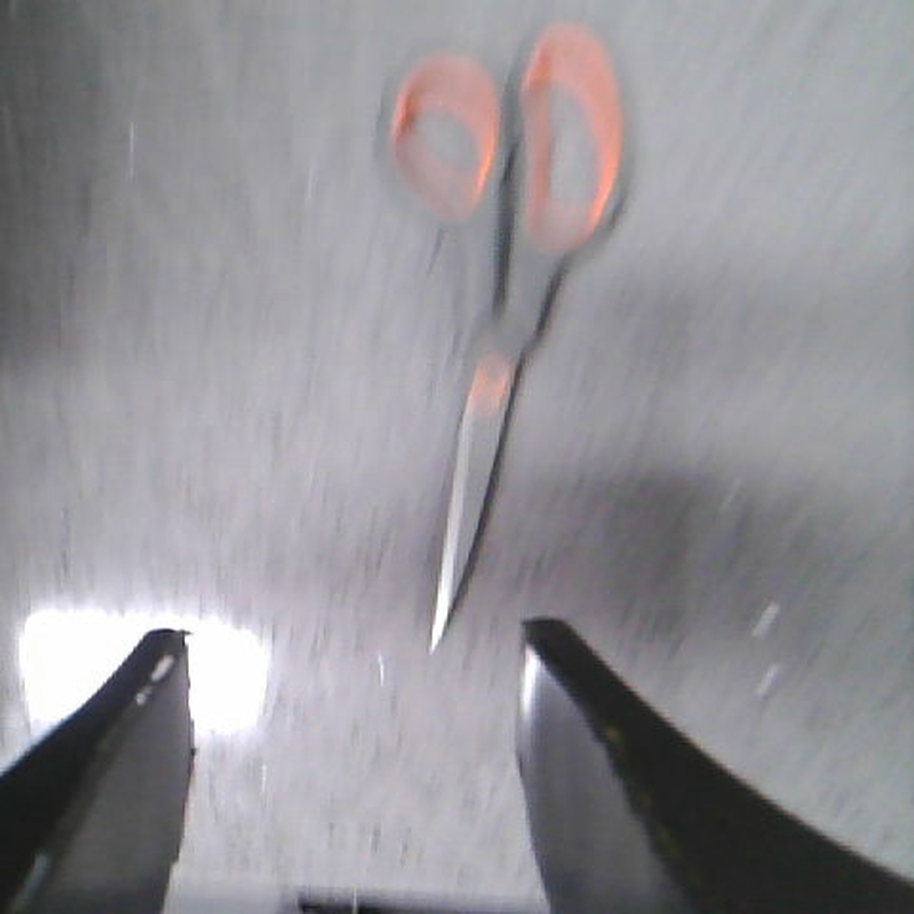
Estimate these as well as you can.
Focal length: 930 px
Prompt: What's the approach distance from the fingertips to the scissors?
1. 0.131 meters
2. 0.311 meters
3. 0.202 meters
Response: 3

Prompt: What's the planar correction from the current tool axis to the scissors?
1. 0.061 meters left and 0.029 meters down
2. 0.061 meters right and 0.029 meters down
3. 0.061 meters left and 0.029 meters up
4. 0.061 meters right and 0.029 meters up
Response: 4

